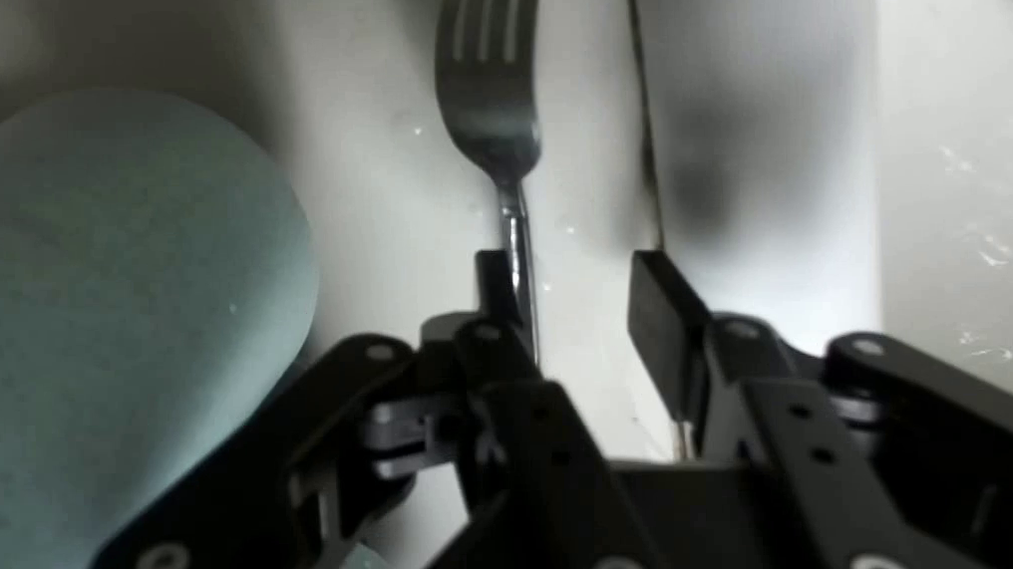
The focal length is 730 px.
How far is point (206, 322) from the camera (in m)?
0.13
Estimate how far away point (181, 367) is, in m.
0.12
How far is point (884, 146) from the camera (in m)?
0.15
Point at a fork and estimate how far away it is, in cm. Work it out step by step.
Location: (493, 96)
Edges: (438, 103), (536, 106)
Size in the image = sqrt((536 - 438)^2 + (106 - 103)^2) = 98 px
Physical size: about 2.3 cm
Depth = focal length * physical size / size in the image = 730 * 2.3 / 98 = 17.1 cm
